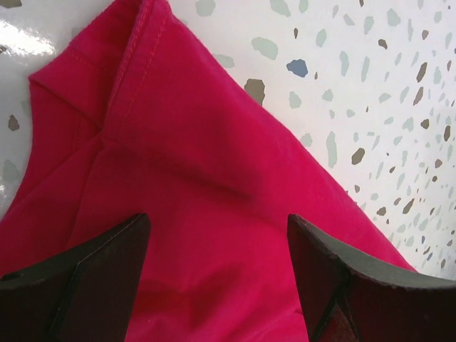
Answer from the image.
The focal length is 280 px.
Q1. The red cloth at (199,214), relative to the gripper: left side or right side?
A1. left

